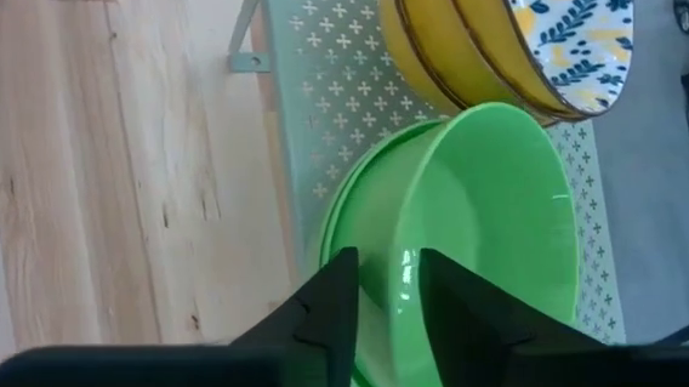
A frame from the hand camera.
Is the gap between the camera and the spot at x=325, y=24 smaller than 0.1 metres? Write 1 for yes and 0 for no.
0

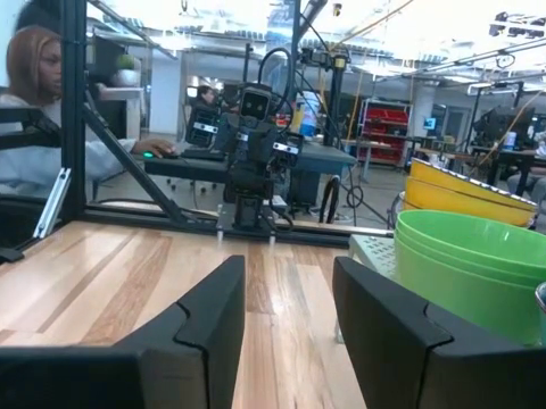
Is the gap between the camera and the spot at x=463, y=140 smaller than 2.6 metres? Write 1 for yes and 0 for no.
0

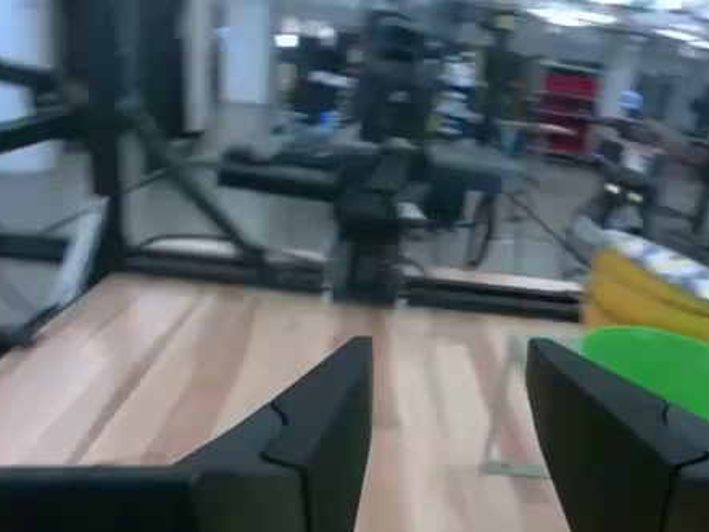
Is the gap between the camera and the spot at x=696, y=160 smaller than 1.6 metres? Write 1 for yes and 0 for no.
0

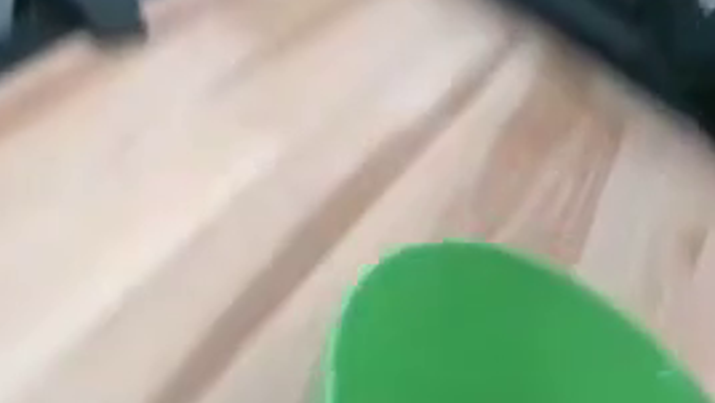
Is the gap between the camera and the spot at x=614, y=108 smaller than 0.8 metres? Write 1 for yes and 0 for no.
1

